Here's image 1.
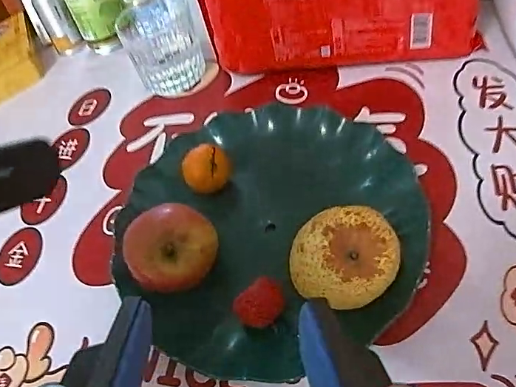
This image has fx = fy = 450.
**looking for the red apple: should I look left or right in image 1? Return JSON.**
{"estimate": "left"}

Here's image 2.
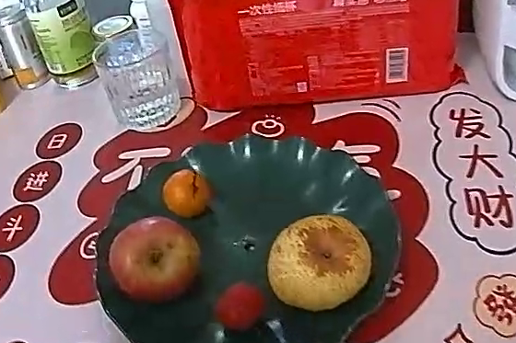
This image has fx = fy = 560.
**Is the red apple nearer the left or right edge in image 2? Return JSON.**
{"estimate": "left"}

